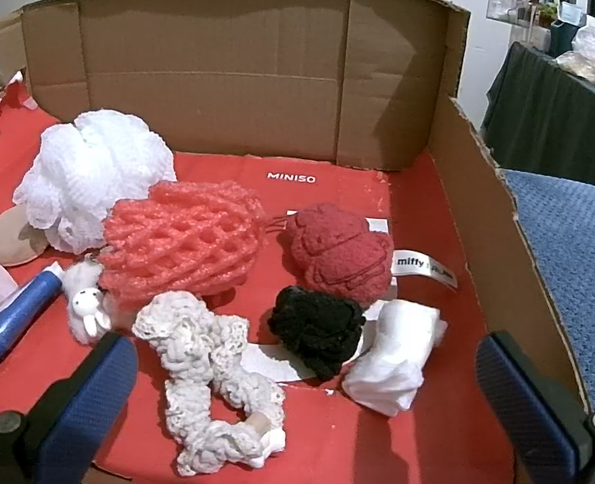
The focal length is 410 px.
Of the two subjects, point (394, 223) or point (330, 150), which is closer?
point (394, 223)

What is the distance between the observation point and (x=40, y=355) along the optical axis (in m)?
0.16

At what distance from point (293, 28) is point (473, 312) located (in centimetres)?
21.2

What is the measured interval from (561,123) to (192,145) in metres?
0.80

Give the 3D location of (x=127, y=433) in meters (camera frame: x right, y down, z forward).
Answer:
(-0.066, 0.075, 0.138)

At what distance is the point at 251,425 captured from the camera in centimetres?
13.1

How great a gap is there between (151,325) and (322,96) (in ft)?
0.68

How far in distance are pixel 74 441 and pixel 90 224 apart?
0.470ft

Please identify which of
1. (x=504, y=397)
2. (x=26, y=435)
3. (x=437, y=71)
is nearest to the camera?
(x=26, y=435)

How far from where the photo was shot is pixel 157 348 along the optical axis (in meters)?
0.14

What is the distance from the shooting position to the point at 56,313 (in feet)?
0.58

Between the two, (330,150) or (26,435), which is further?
(330,150)

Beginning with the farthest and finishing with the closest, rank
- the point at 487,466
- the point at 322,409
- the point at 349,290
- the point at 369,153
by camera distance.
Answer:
1. the point at 369,153
2. the point at 349,290
3. the point at 322,409
4. the point at 487,466

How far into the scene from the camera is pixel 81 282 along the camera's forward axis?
0.18 m

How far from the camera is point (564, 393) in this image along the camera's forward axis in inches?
2.84

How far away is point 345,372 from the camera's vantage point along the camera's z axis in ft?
0.55

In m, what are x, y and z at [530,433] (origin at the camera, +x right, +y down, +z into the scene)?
(0.050, 0.043, 0.072)

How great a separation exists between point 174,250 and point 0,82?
0.26m

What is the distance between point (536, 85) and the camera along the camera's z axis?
847 mm

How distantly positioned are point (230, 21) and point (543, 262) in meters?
0.27

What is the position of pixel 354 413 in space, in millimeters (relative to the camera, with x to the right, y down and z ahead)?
(22, 69, 154)

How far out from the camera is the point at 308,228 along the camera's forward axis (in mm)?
209

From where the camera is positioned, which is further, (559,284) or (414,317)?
(559,284)
